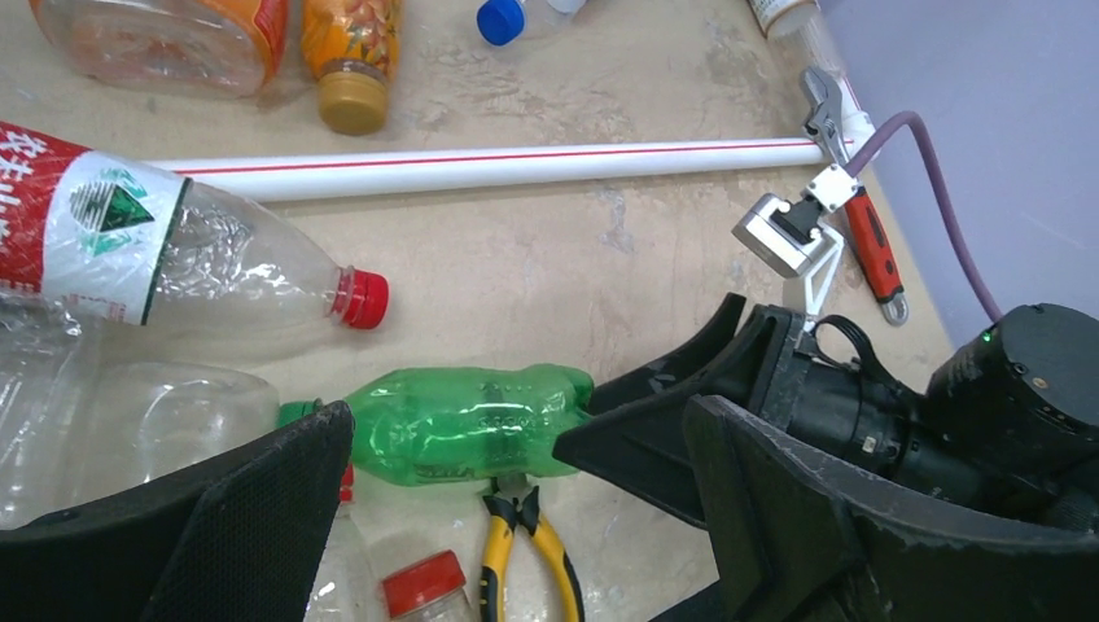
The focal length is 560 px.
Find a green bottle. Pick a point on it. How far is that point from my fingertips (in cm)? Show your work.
Where the fingertips would meet: pixel (529, 406), depth ≈ 14.8 cm
Green bottle: pixel (455, 424), depth ≈ 27.7 cm
Forward = object depth − fingertip depth = 27.7 − 14.8 = 12.9 cm
Right of the fingertips ≈ -4.3 cm
Down from the fingertips ≈ 3.0 cm
Total distance = √(forward² + right² + down²) = √(12.9² + (-4.3)² + 3.0²) = 13.9 cm
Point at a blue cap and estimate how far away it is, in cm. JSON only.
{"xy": [506, 31], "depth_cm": 39.4}
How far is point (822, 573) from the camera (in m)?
0.081
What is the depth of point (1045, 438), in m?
0.216
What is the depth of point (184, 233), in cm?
24.4
